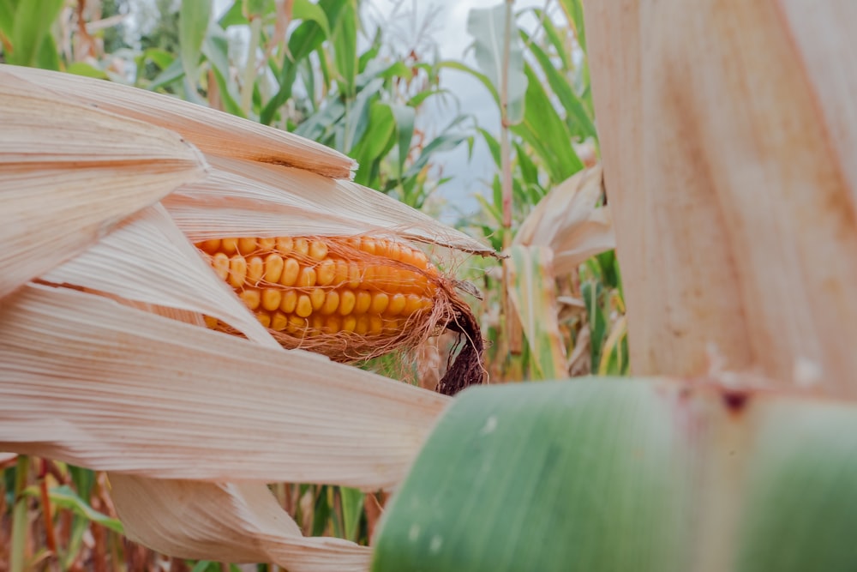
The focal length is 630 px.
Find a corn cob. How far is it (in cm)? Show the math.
Pixel: (340, 293)
Edges: (196, 244), (474, 322)
Size in pixels = √((474 − 196)² + (322 − 244)²) = 289 px
True size ≈ 13.1 cm
Distance = focal length × true size / size in pixels = 630 × 13.1 / 289 = 28.6 cm
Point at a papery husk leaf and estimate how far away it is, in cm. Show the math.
Pixel: (300, 207)
Edges: (169, 196), (493, 253)
Size in pixels = √((493 − 169)² + (253 − 196)²) = 329 px
True size ≈ 14.0 cm
Distance = focal length × true size / size in pixels = 630 × 14.0 / 329 = 26.8 cm
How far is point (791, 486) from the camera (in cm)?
13.1
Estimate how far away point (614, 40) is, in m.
0.17
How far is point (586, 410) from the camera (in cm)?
14.4
